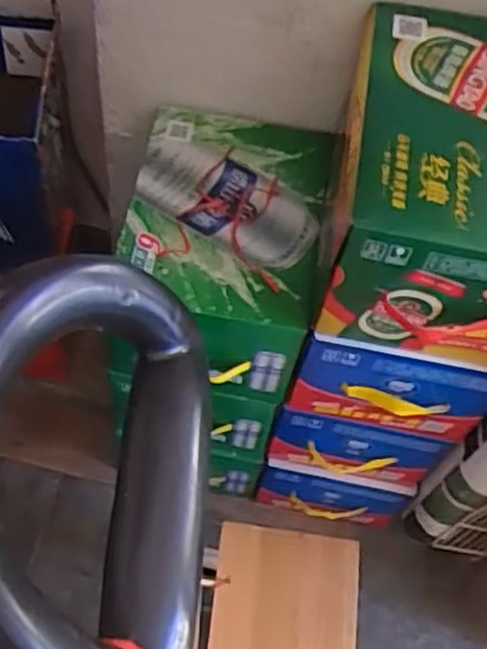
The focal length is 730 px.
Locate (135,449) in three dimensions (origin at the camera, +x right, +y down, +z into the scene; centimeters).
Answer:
(-4.7, 5.4, 31.4)

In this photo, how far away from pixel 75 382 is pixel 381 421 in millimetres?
599

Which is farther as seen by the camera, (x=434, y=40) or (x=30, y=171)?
(x=30, y=171)

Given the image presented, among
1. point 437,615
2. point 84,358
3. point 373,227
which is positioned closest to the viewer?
point 373,227

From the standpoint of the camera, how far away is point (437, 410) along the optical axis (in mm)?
792

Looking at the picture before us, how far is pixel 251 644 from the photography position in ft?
2.89

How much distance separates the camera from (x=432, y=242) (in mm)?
572

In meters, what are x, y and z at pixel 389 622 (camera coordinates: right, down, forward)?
(0.217, 0.444, 1.113)

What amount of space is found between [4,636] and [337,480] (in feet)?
2.79

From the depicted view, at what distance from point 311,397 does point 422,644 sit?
508 millimetres

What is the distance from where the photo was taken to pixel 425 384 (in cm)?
75.2

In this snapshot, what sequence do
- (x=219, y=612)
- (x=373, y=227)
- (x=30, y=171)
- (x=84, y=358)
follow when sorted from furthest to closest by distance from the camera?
(x=84, y=358) > (x=219, y=612) > (x=30, y=171) > (x=373, y=227)

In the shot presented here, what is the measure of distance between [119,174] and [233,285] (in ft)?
1.08

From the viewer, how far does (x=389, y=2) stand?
2.363 ft

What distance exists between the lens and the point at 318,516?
112.4cm

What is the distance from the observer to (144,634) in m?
0.27

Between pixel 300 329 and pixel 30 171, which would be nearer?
pixel 300 329

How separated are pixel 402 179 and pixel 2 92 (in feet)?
2.04

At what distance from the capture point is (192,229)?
773 mm

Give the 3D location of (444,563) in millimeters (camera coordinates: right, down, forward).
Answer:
(310, 368, 1154)

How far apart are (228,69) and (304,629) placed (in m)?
0.66

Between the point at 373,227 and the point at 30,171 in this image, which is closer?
the point at 373,227

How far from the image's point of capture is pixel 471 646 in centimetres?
110.4
